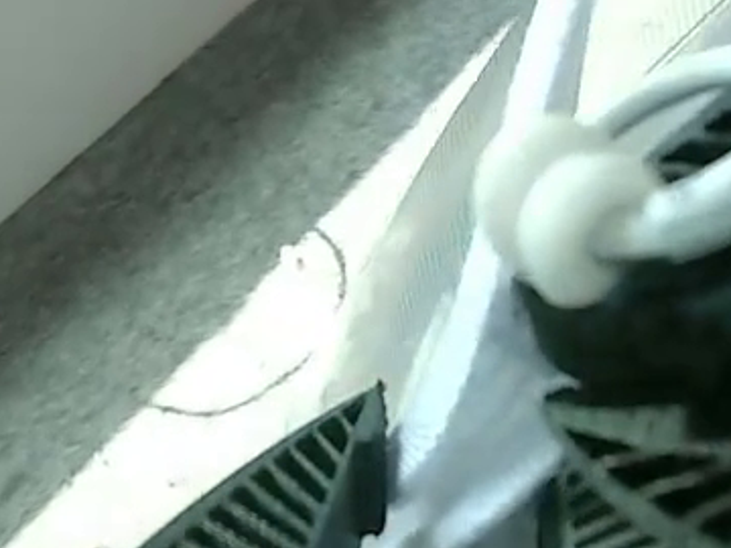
[INFO] farther one between pixel (273,289) and pixel (82,201): Pixel (82,201).
[INFO] range to pixel (699,270): 86 mm.
[INFO] camera proximity pixel (346,502) vs pixel (260,47): Pixel (346,502).
